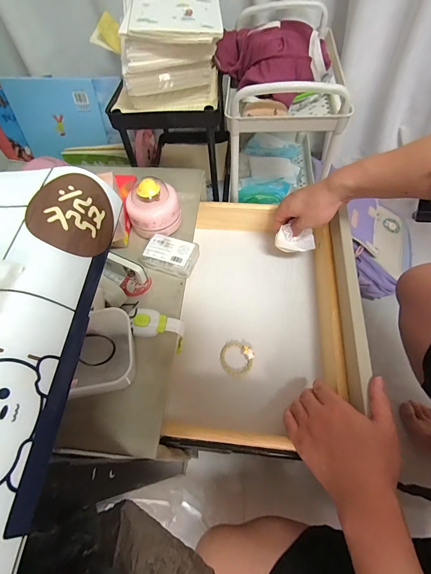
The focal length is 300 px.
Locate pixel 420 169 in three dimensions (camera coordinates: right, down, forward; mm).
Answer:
(247, -142, 369)

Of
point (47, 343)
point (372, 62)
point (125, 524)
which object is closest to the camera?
point (47, 343)

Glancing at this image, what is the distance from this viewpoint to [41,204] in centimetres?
15.3

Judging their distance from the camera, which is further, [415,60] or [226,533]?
[415,60]

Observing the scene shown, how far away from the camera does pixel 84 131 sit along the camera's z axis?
2.482 feet

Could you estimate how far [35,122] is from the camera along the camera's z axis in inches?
29.18

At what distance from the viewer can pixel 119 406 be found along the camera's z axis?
1.204 ft

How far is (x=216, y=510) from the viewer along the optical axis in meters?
0.847

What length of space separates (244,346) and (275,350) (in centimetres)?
5.4

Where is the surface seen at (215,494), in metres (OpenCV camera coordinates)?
(0.000, 0.590, 0.878)

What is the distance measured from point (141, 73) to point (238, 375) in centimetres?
51.7

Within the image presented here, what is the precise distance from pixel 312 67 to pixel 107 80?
443 mm

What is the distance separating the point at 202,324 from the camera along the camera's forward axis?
0.561m

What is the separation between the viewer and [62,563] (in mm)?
172

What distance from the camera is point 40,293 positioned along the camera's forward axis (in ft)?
0.436

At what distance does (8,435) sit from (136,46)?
54.1cm

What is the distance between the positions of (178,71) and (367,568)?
2.196 feet

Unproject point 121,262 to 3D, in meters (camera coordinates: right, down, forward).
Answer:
(-0.134, -0.035, 0.430)

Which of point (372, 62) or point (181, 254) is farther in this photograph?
point (372, 62)

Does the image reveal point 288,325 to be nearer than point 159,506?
No

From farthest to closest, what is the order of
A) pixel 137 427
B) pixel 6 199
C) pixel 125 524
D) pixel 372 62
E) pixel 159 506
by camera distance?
pixel 372 62 → pixel 159 506 → pixel 137 427 → pixel 125 524 → pixel 6 199

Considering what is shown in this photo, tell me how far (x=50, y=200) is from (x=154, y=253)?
0.295 m

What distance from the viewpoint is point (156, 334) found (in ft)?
1.351
